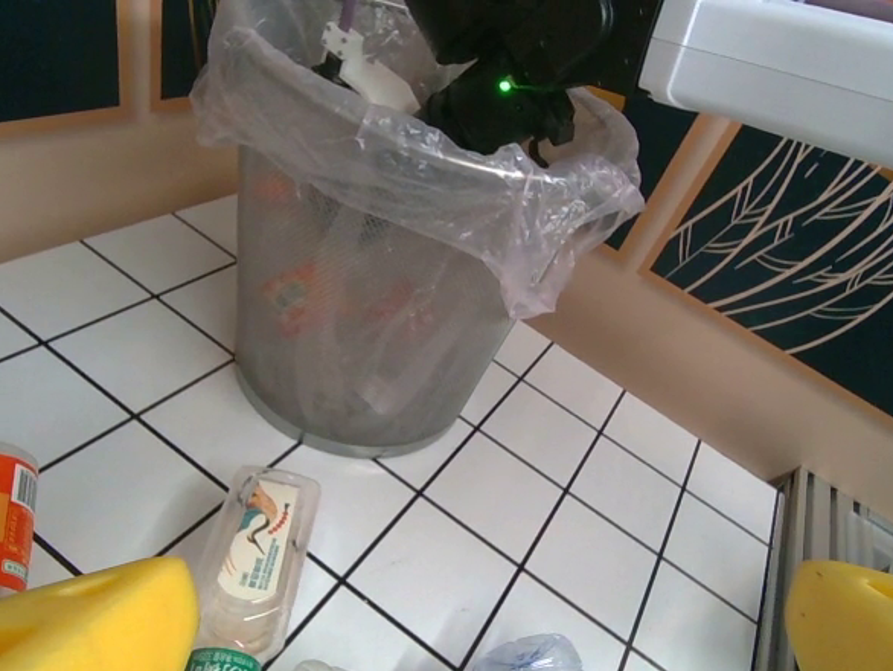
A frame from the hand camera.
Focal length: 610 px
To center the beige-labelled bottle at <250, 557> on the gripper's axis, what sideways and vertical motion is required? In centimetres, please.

13.6 left, 17.8 down

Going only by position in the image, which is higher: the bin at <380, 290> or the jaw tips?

the bin at <380, 290>

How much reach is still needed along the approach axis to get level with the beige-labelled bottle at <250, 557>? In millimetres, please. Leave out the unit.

191

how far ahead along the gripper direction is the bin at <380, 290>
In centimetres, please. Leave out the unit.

29.3

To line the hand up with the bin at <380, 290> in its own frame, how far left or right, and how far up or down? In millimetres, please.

68 left, 52 down

